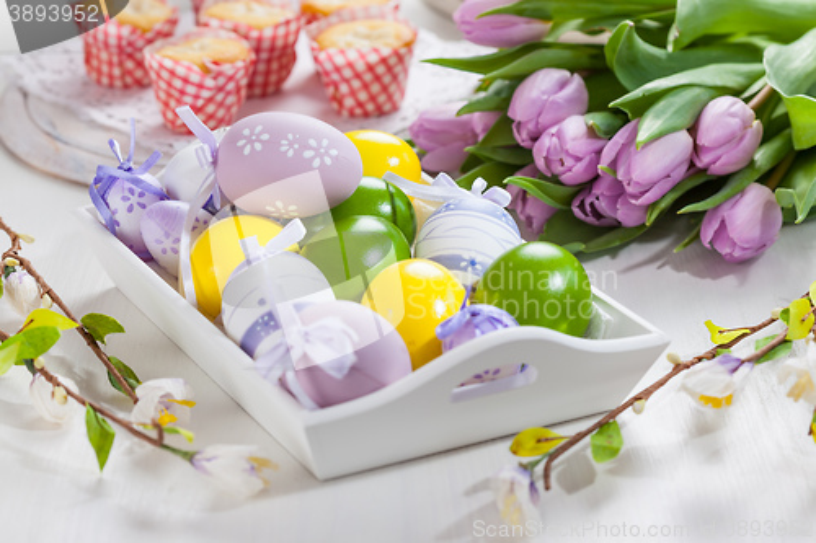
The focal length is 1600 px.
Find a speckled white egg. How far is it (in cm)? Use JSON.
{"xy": [268, 295], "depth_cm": 66.6}
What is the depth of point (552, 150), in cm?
81.0
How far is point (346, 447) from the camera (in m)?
0.649
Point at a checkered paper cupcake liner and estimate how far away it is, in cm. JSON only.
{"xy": [198, 83], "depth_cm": 97.0}
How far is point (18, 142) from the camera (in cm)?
99.1
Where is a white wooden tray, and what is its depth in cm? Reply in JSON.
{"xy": [420, 392], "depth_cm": 63.5}
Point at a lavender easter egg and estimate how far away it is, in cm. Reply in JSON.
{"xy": [286, 165], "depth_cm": 71.2}
